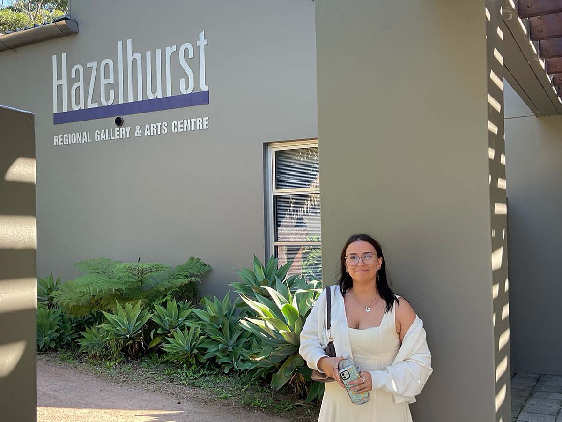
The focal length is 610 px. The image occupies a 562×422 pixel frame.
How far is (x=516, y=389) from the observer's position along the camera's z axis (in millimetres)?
6309

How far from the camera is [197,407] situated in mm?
5249

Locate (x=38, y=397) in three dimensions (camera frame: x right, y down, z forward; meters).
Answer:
(-2.23, 1.72, 5.56)

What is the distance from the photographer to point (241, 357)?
6.14 meters

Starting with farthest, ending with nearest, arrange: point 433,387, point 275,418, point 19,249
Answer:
point 275,418 > point 433,387 > point 19,249

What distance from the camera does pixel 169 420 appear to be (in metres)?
4.92

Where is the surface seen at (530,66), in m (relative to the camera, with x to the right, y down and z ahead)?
(2.01, -1.17, 5.06)

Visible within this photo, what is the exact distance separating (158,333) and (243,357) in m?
1.21

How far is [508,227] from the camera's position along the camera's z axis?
7117mm

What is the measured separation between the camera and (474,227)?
3.34m

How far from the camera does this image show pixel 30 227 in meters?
2.86

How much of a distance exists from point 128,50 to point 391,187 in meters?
6.55

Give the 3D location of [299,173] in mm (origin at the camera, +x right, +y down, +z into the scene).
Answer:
(237, -482, 7978)

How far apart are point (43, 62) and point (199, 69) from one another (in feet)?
10.3

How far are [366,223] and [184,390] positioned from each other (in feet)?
9.91

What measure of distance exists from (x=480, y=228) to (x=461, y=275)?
0.91 ft

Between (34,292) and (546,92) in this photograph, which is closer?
(34,292)

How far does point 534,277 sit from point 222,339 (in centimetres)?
356

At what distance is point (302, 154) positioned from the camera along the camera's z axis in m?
7.99

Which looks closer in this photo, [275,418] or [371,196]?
[371,196]

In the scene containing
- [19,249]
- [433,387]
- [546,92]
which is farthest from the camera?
[546,92]

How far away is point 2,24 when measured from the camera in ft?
79.2

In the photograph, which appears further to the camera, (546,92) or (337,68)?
(546,92)
